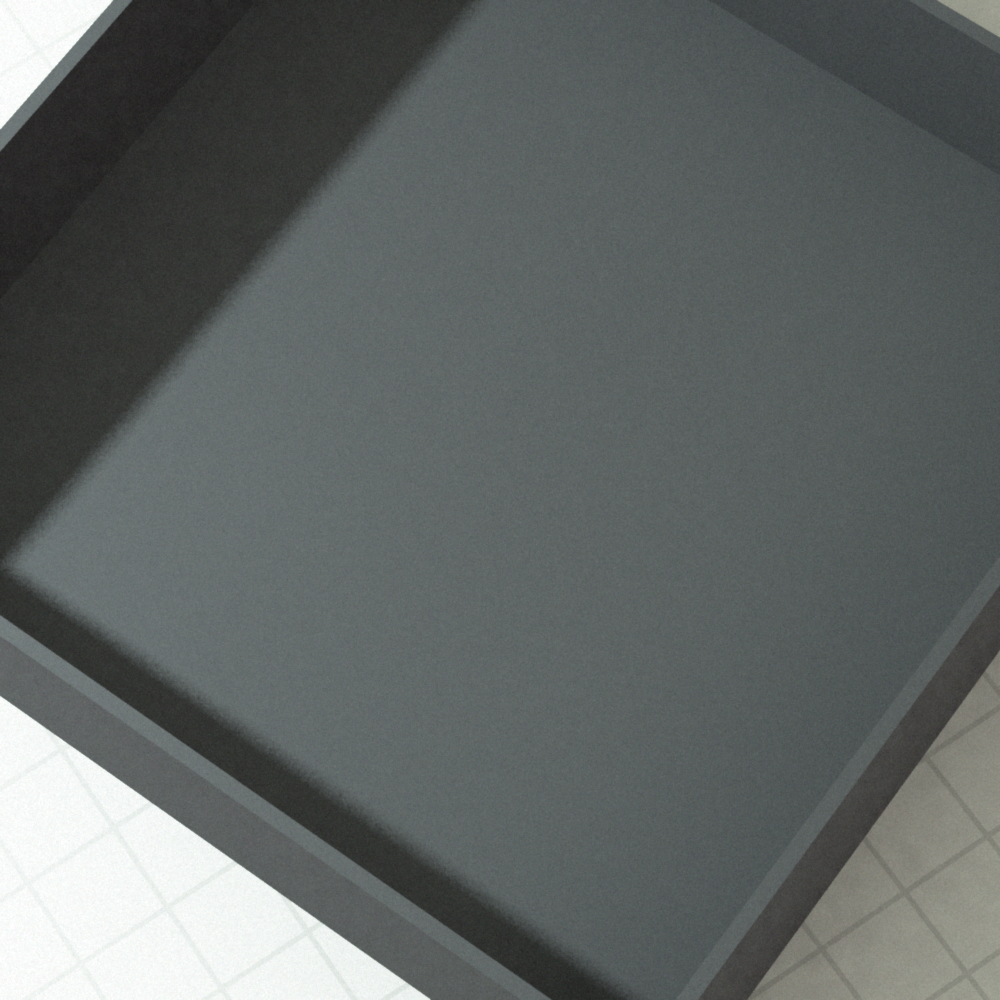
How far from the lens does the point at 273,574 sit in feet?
2.445

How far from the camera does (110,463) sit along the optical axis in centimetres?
75.7

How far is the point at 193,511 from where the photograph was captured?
752 millimetres

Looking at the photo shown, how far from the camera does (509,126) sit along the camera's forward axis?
78.4 centimetres

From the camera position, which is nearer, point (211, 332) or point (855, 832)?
point (855, 832)

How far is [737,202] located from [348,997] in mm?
186

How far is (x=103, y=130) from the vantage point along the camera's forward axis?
2.525 ft

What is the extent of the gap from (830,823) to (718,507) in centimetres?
9.2

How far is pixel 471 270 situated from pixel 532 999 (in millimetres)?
175

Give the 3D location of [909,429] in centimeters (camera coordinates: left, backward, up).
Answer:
(-8.3, -75.2, 1.4)

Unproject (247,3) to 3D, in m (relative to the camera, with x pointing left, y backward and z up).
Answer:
(0.054, -0.795, 0.106)

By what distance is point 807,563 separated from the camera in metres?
0.741

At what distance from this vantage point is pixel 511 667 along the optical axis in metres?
0.735

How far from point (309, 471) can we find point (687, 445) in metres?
0.077

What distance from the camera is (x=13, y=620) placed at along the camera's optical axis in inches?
29.28

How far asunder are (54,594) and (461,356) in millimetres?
96

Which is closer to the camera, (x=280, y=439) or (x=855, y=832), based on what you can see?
(x=855, y=832)

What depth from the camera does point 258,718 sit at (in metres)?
0.733

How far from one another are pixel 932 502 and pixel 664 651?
0.062 meters

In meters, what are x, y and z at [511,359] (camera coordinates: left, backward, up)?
(-0.002, -0.762, 0.029)
